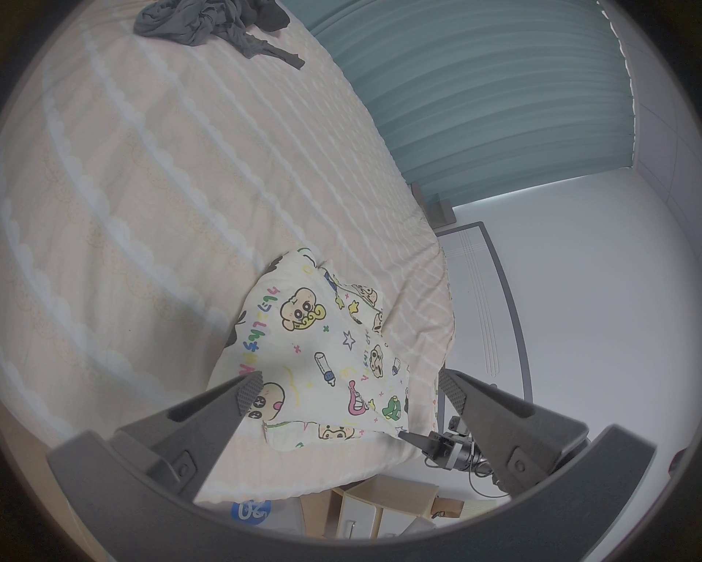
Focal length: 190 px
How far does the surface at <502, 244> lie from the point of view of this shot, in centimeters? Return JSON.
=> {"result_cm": 110}
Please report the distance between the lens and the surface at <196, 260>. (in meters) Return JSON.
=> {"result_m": 0.14}
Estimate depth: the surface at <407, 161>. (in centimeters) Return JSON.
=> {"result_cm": 133}
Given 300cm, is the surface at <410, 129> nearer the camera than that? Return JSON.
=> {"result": true}
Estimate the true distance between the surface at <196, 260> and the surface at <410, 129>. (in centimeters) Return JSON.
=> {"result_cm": 155}
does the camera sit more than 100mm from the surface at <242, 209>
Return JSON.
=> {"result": true}
